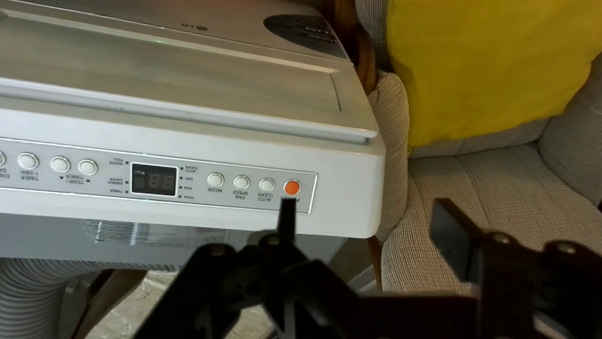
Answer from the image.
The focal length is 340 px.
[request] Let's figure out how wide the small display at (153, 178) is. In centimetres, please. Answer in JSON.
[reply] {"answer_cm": 2.9}
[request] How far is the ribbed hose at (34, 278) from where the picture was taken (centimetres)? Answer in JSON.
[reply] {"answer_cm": 65.6}
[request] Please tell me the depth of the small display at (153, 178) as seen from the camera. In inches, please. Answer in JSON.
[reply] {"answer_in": 13.1}
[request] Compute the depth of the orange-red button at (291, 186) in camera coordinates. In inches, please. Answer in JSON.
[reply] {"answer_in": 14.2}
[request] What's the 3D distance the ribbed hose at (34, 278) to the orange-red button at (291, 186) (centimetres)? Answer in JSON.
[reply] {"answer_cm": 60.9}
